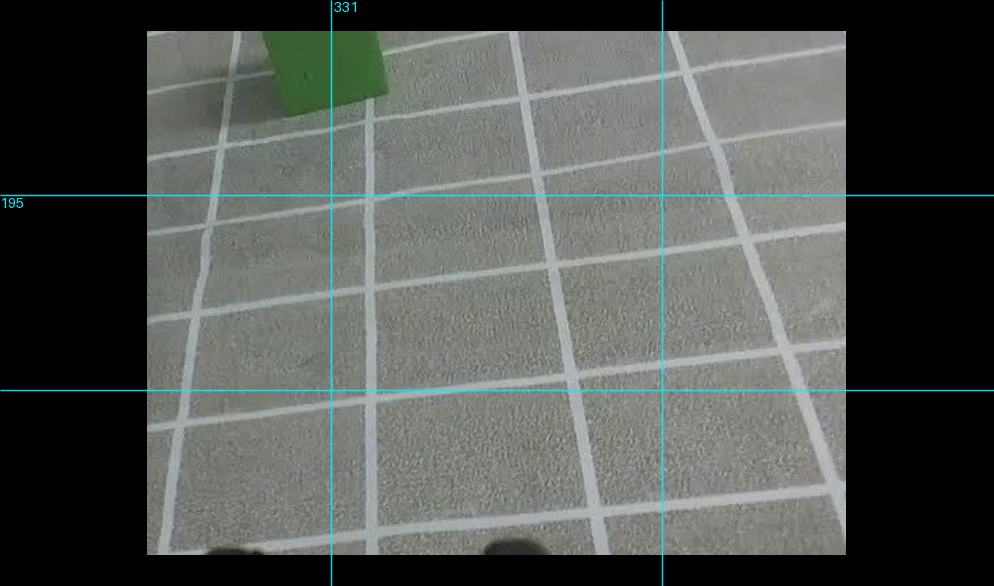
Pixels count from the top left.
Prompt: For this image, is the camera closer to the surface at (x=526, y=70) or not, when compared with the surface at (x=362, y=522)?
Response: no

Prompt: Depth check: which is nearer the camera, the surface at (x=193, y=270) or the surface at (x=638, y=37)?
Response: surface at (x=193, y=270)

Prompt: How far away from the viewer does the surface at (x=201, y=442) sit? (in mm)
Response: 295

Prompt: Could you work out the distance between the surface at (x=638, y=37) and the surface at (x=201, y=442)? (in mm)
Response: 199

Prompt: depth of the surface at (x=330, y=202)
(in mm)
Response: 359

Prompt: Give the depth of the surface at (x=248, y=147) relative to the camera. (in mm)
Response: 386

